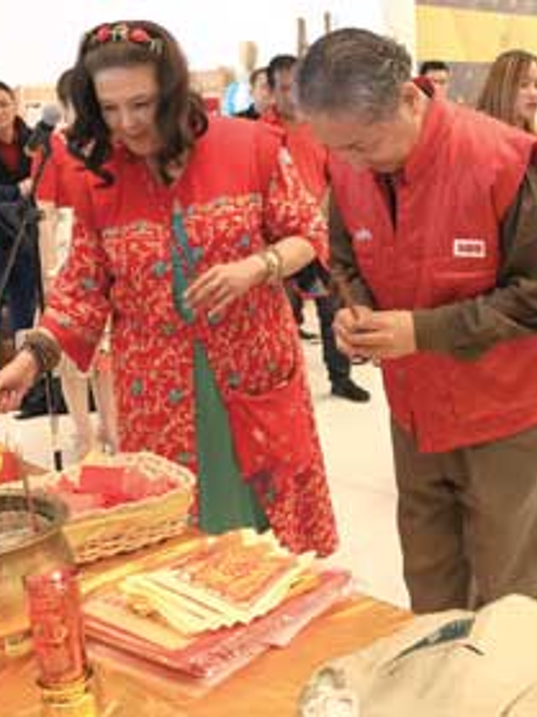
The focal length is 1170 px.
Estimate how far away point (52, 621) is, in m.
1.180
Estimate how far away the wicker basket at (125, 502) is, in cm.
161.9
